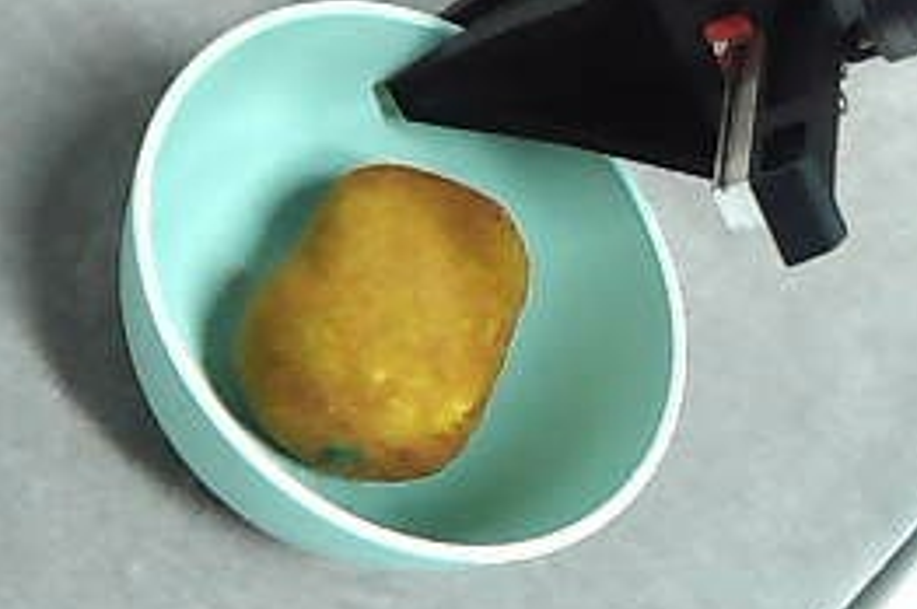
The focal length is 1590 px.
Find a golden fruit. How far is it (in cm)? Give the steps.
Pixel: (386, 320)
Edge pixels: (269, 270), (498, 376)
Size in the image = √((498 − 269)² + (376 − 270)²) = 252 px
Actual size ≈ 5.1 cm
Depth = focal length × actual size ÷ size in the image = 1590 × 5.1 ÷ 252 = 32.2 cm
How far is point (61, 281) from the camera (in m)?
0.34
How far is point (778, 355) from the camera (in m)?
0.42
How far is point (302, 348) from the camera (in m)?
0.31
